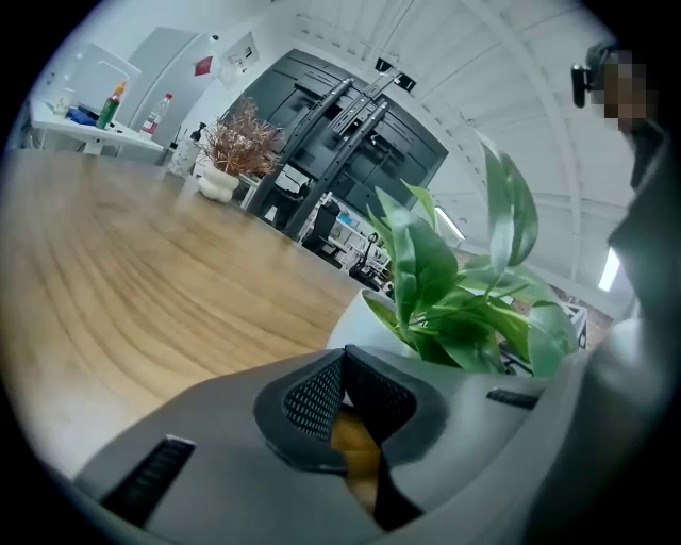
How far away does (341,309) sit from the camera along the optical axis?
0.300 m

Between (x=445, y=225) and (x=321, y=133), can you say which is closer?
(x=321, y=133)

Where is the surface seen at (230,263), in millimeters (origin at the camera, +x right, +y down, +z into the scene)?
(-153, -11, 195)

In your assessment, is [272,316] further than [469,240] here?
No

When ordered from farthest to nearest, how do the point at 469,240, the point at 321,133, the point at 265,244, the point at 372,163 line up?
the point at 469,240
the point at 372,163
the point at 321,133
the point at 265,244

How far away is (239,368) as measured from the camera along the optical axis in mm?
95

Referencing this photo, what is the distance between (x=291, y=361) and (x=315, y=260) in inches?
16.58

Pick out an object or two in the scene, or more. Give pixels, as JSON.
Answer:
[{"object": "white flower pot", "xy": [366, 328]}]

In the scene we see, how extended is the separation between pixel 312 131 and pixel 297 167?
0.621 ft

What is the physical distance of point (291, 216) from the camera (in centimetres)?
165.4

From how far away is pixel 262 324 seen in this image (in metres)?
0.148

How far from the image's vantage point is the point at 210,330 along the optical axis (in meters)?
0.103

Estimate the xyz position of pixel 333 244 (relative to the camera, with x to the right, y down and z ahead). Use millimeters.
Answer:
(-123, -392, 2315)

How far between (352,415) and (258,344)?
11.1 centimetres

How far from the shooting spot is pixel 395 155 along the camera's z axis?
714 millimetres

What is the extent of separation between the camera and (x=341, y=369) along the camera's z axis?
9.6 centimetres

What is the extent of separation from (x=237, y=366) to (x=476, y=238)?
4.849 m

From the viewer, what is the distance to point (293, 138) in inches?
21.26
